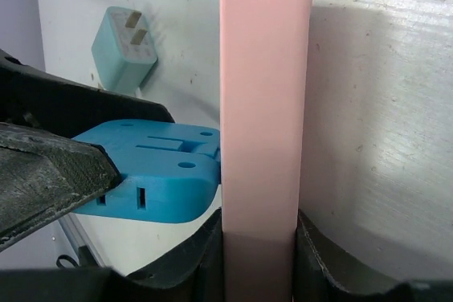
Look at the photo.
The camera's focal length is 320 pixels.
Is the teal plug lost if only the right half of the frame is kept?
yes
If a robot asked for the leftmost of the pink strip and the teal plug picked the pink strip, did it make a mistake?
yes
